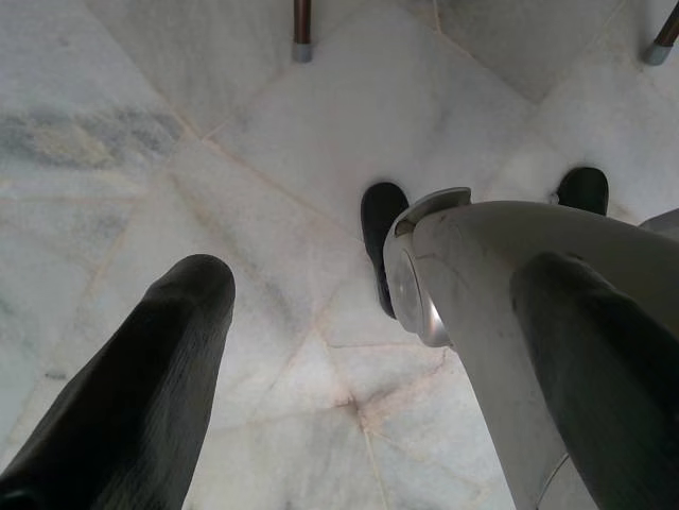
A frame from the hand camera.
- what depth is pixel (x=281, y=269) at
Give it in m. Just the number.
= 0.60
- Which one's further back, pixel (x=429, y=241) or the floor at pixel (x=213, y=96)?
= floor at pixel (x=213, y=96)
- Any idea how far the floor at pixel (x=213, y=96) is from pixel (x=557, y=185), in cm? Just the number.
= 48
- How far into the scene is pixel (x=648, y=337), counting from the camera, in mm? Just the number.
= 67
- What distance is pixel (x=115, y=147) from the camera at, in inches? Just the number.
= 23
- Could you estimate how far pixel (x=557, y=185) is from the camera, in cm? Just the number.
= 59
